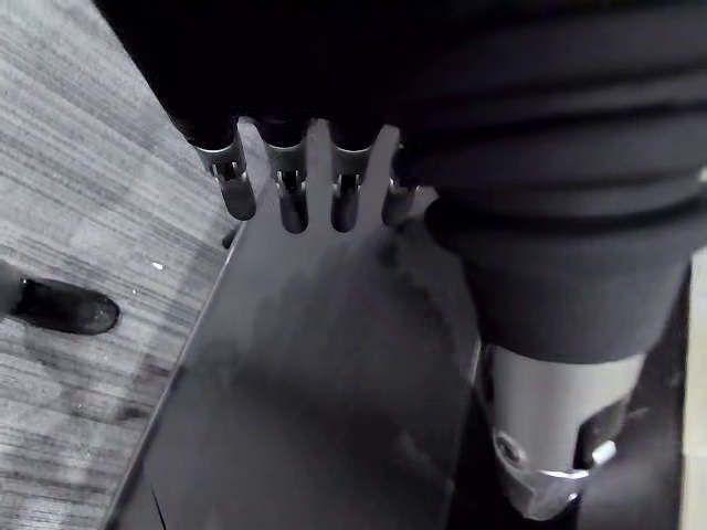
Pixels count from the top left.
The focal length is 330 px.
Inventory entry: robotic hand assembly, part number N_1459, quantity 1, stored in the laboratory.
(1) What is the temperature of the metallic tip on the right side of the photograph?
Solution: The temperature of the metallic tip cannot be determined from the photograph.
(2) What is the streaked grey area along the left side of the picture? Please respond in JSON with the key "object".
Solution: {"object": "floor"}
(3) Depth ordering question: point column 330, row 477 in front of point column 109, row 384 relative to the camera?
Solution: Yes
(4) How big is the depth gap between point column 62, row 405 and point column 405, row 314?
Solution: 319 mm
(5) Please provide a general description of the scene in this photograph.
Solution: The photograph shows a close view of dark robotic hand parts, with four narrow fingers extending from the top and a thick ribbed section ending in a metallic tip on the right. Beneath them is a smooth dark grey surface, and a streaked grey floor is visible on the left. The image is almost entirely in shades of grey and black.
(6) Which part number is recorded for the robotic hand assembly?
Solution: Part number N_1459.
